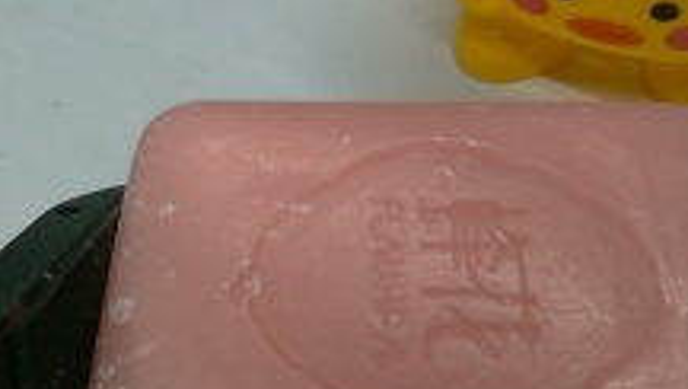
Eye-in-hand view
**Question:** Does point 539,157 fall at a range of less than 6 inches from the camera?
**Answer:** Yes

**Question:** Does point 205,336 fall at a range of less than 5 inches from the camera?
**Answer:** Yes

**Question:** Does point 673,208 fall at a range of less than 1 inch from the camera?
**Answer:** No

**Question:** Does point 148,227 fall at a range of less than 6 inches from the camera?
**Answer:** Yes

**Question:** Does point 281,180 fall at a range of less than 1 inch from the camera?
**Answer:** No

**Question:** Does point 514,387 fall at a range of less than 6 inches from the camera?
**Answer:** Yes

